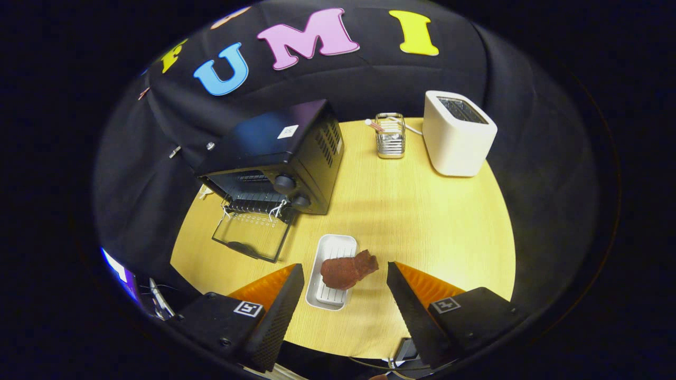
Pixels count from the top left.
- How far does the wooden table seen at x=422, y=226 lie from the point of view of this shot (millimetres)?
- 297 millimetres
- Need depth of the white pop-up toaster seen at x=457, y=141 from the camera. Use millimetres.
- 250 millimetres
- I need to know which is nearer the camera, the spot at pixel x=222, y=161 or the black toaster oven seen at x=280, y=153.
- the black toaster oven seen at x=280, y=153
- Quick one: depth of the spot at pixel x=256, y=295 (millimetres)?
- 83 millimetres
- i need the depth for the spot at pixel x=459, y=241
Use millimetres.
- 257 millimetres
